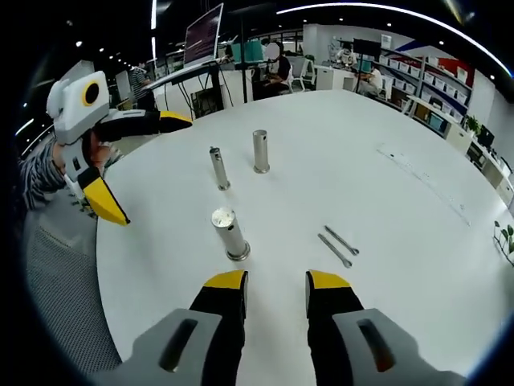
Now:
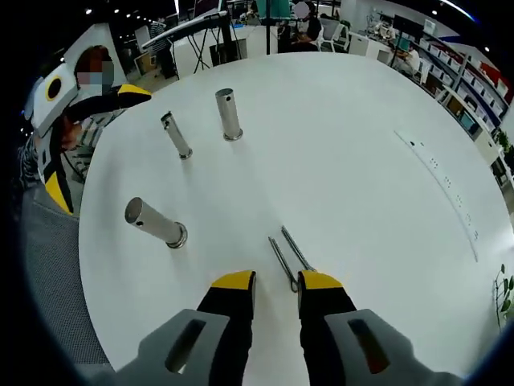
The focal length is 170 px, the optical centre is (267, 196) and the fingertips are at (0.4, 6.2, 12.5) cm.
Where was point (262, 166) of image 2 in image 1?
[293, 189]
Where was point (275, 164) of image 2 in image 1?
[302, 187]
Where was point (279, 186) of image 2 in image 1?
[312, 201]
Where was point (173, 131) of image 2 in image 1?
[220, 164]
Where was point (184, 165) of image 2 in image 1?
[225, 194]
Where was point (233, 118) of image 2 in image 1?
[264, 155]
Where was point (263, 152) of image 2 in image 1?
[290, 179]
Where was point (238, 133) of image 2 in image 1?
[267, 167]
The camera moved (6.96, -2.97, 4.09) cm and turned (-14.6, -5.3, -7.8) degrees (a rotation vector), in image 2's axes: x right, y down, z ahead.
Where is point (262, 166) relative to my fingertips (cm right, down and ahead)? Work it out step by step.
Same point in image 1: (293, 189)
Lens distortion: small
Without the rotation = (293, 189) rotated by (14.6, 5.3, 7.8) degrees = (315, 149)
Shift in x = 315 − 262 = 53 px
Pixels from centre = 315 − 267 = 48 px
Depth = (focal length × move right − pixels from centre × move ahead) ÷ shift = (170 × 6.96 − 48 × 4.09) ÷ 53 = (1183.2 − 196.32) ÷ 53 = 986.88 ÷ 53 = 18.6 cm
Right of the camera = (x − centre x) × depth ÷ focal length = (262 − 267) × 18.6 ÷ 170 = -0.5 cm
Down from the camera = (y − centre y) × depth ÷ focal length = (166 − 196) × 18.6 ÷ 170 = -3.3 cm
Offset = (right, down, depth) − fingertips = (-0.5, -3.3, 18.6) − (0.4, 6.2, 12.5) = (-0.9, -9.5, 6.1) cm
If I closed now, would that point be between the fingertips? no
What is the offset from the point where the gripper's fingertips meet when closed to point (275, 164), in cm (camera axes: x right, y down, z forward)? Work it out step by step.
Same point in image 1: (302, 187)
Lens distortion: small
Without the rotation = (302, 187) rotated by (14.6, 5.3, 7.8) degrees = (325, 148)
Shift in x = 325 − 275 = 50 px
Pixels from centre = 325 − 267 = 58 px
Depth = (focal length × move right − pixels from centre × move ahead) ÷ shift = (170 × 6.96 − 58 × 4.09) ÷ 50 = (1183.2 − 237.22) ÷ 50 = 945.98 ÷ 50 = 18.9 cm
Right of the camera = (x − centre x) × depth ÷ focal length = (275 − 267) × 18.9 ÷ 170 = 0.9 cm
Down from the camera = (y − centre y) × depth ÷ focal length = (164 − 196) × 18.9 ÷ 170 = -3.6 cm
Offset = (right, down, depth) − fingertips = (0.9, -3.6, 18.9) − (0.4, 6.2, 12.5) = (0.5, -9.8, 6.4) cm
If I closed now, would that point be between the fingertips? no
